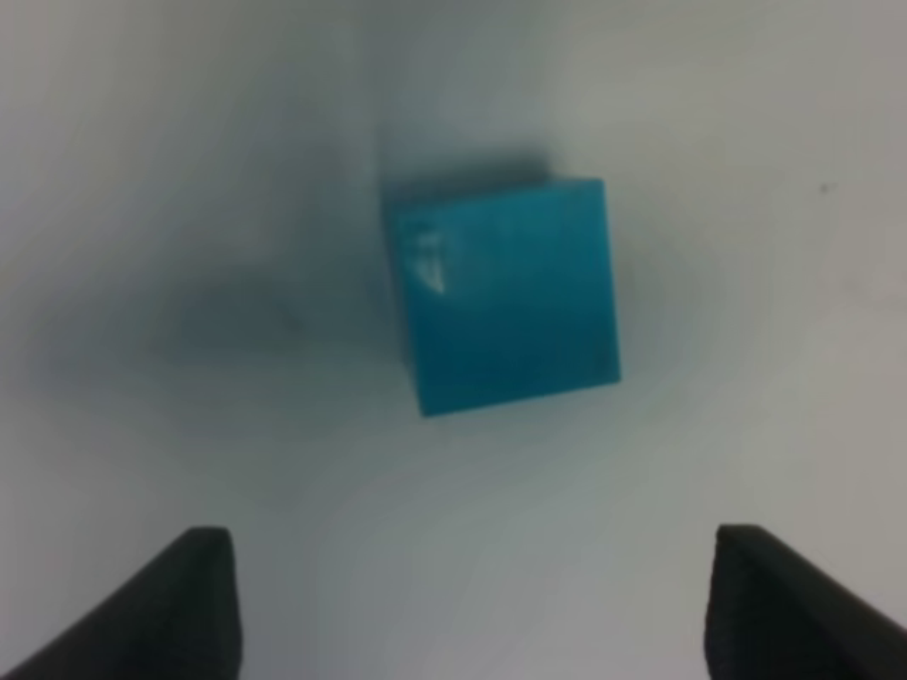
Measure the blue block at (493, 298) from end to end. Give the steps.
True span ≈ 4.4 cm
Edge pixels: (404, 312), (611, 280)
Span in pixels = √((611 − 404)² + (312 − 280)²) = 209 px
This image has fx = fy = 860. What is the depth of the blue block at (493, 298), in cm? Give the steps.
Depth = focal length × true span / span in pixels = 860 × 4.4 / 209 = 18.1 cm
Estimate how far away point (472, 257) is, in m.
0.175
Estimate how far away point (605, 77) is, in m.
0.213
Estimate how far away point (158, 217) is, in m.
0.203
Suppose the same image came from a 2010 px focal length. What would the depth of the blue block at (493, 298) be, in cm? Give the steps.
Depth = focal length × true span / span in pixels = 2010 × 4.4 / 209 = 42.3 cm
